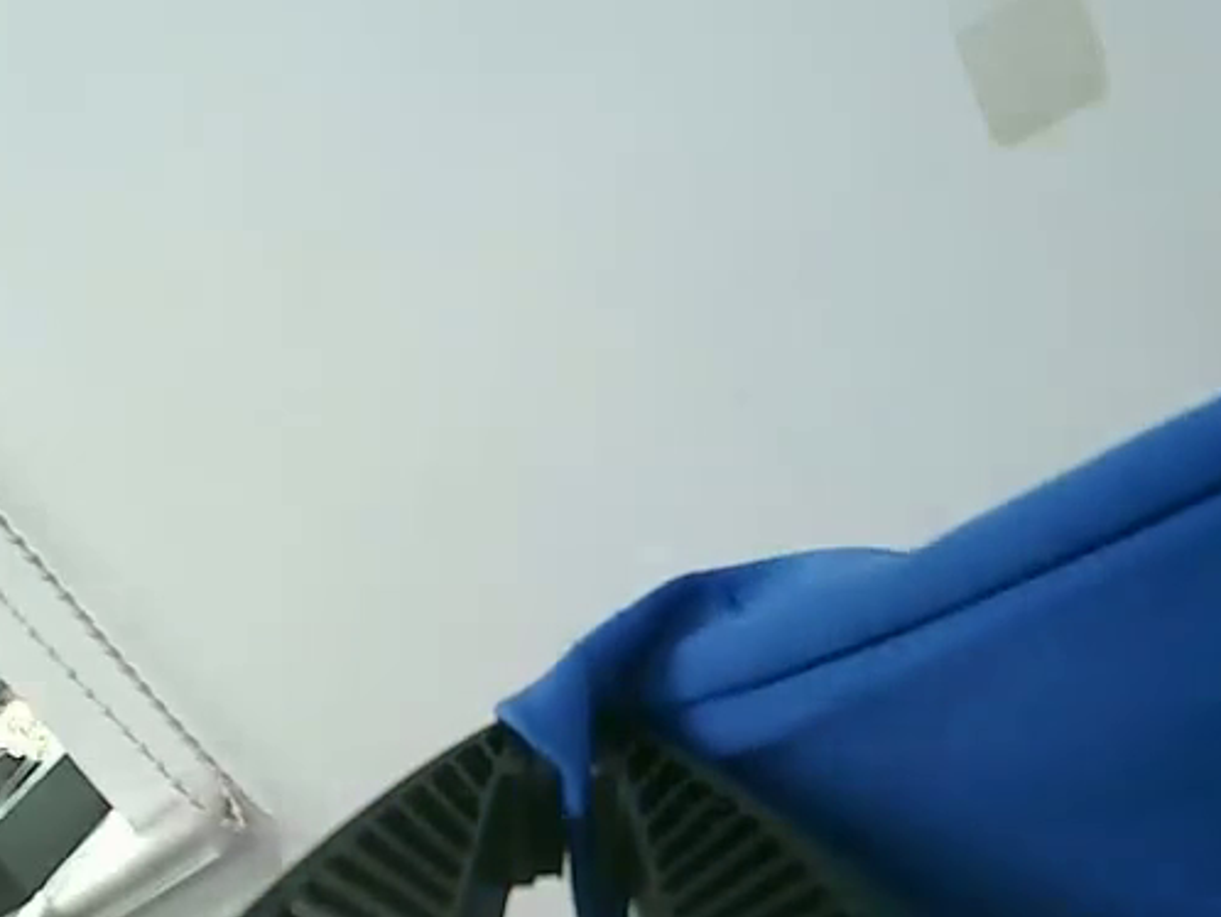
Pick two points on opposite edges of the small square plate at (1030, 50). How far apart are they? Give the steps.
Real size ≈ 6.2 cm
Edges: (971, 81), (1094, 31)
Size in pixels = sqrt((1094 - 971)^2 + (81 - 31)^2) = 133 px
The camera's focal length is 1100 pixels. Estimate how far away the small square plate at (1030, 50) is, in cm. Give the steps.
Depth = focal length * real size / size in pixels = 1100 * 6.2 / 133 = 51.3 cm
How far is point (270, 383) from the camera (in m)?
0.600
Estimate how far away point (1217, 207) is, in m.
0.567
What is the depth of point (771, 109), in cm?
55.7
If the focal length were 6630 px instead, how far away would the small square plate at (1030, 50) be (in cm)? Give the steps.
Depth = focal length * real size / size in pixels = 6630 * 6.2 / 133 = 309.1 cm
